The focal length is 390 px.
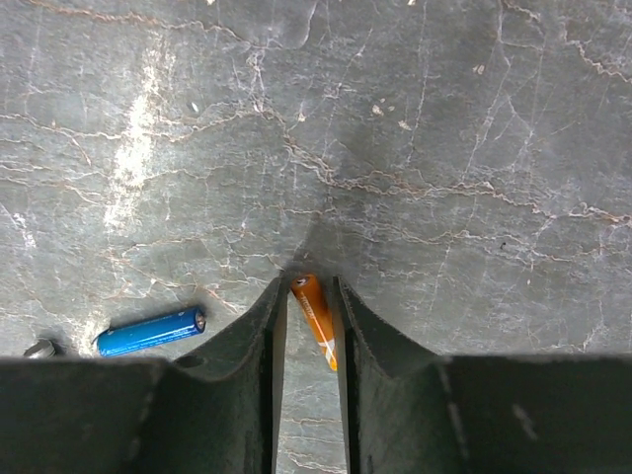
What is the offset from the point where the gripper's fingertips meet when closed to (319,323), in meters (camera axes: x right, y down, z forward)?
(0.004, 0.016, 0.003)

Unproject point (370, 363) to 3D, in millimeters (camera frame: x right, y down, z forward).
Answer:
(10, 23, 70)

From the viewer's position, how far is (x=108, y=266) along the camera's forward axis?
147 millimetres

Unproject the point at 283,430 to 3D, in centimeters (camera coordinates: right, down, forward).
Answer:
(-1.4, 9.2, 18.3)

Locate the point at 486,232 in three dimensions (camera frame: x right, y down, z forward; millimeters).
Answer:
(65, -2, 146)

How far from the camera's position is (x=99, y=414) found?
0.104ft

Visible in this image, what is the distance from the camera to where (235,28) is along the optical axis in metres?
0.117

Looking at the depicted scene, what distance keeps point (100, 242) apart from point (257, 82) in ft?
0.272

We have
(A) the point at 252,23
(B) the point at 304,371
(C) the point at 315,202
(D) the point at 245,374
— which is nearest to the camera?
(D) the point at 245,374

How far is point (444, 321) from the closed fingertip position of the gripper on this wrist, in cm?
6.1

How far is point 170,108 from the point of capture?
12.6cm

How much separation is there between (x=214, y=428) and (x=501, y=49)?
0.132 metres

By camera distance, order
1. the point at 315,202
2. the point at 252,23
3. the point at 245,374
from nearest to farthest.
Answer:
the point at 245,374
the point at 252,23
the point at 315,202

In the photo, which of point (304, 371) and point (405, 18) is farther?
point (304, 371)

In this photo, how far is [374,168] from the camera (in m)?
0.135

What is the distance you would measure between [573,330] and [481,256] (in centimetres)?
5.9

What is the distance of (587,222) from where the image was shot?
0.476ft

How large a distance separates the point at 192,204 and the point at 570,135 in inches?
5.31

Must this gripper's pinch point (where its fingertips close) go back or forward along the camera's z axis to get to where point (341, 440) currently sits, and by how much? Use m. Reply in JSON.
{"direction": "forward", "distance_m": 0.038}

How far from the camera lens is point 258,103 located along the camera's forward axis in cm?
12.6

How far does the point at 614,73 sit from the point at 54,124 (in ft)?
0.607

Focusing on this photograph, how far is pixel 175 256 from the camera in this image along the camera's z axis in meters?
0.146

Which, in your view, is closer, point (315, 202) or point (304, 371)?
point (315, 202)

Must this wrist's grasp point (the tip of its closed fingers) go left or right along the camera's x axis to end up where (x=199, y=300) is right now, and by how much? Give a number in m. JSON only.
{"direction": "left", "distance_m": 0.043}

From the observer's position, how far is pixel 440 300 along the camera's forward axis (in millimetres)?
157

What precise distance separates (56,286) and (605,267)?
218mm

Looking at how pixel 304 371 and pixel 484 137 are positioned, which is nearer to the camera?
pixel 484 137
